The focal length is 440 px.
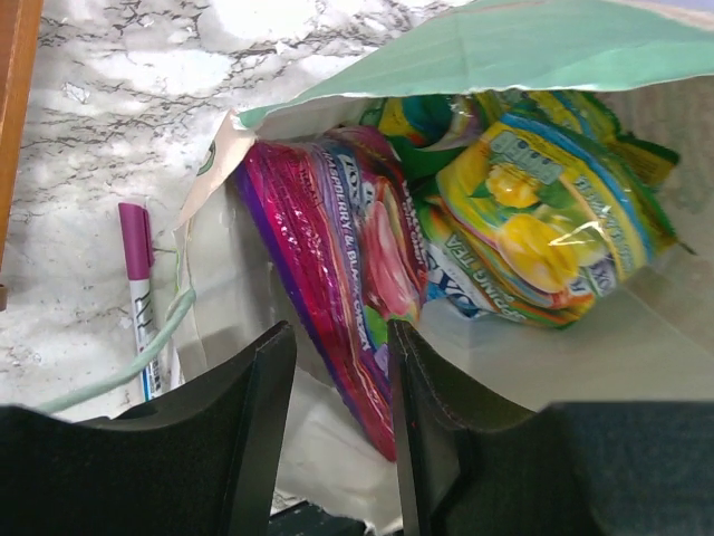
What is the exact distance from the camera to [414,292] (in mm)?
212

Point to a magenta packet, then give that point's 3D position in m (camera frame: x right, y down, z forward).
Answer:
[335, 257], at (-0.009, -0.006, 0.157)

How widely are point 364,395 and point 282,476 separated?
0.131ft

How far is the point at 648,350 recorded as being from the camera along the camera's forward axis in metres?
0.227

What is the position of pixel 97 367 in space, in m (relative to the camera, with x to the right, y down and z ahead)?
(-0.145, 0.052, 0.238)

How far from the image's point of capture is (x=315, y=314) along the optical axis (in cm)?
15.4

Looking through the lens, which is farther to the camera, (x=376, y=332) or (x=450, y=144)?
(x=450, y=144)

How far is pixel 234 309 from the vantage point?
0.511 ft

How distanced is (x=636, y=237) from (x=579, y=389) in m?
0.085

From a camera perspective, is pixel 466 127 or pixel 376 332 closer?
pixel 376 332

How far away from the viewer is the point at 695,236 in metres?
0.234

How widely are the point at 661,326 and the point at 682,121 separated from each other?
0.360 feet

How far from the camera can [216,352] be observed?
15.1 cm

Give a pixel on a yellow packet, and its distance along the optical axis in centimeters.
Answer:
(547, 223), 22.7 centimeters

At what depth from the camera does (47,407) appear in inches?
8.68

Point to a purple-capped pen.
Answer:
(140, 290)

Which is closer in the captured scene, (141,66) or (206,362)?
(206,362)

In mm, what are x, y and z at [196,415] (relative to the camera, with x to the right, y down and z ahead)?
(-26, 23, 69)

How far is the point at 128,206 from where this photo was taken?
230 millimetres

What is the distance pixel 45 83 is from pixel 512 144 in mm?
233
